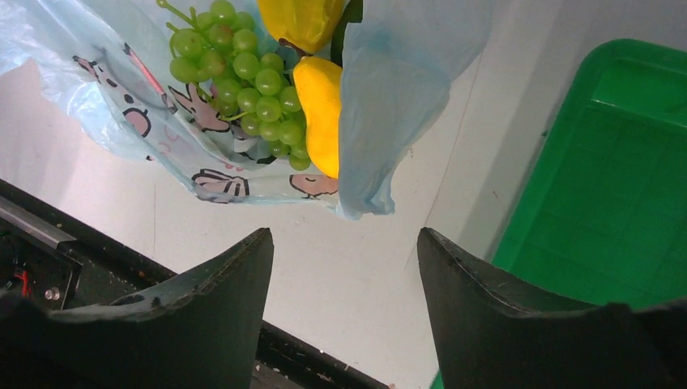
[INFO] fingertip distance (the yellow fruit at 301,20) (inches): 6
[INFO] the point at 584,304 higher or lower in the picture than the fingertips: lower
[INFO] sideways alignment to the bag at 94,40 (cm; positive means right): -14
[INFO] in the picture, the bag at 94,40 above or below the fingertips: above
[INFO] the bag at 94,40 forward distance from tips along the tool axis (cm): 11
